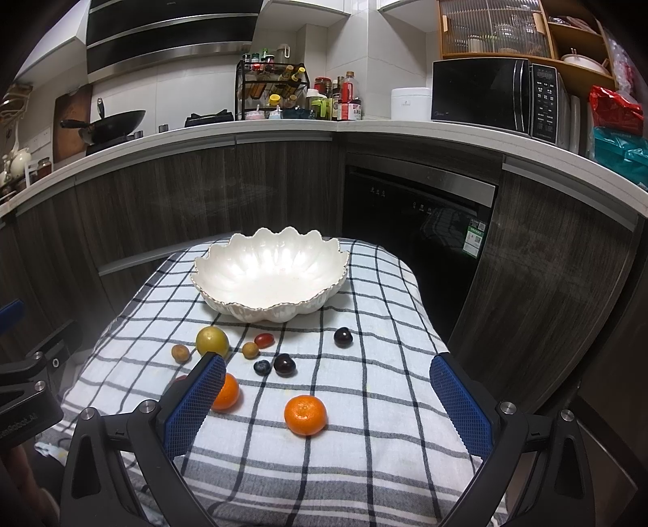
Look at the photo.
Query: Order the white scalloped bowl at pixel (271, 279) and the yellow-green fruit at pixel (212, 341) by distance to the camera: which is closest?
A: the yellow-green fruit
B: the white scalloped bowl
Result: A
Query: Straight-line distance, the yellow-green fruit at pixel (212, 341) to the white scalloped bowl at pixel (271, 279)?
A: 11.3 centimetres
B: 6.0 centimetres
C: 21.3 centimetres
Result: C
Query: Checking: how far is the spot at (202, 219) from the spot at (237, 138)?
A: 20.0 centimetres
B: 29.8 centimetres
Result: B
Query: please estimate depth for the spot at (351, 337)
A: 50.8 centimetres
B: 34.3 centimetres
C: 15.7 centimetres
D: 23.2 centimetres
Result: B
